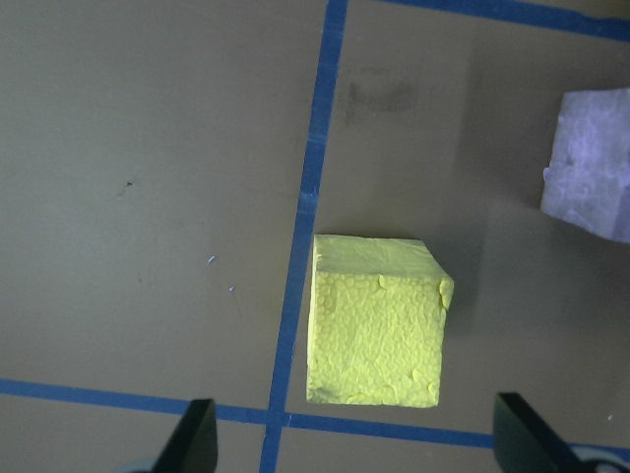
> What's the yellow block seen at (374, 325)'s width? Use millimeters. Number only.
56
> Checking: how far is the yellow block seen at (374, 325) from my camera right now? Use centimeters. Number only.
18.8
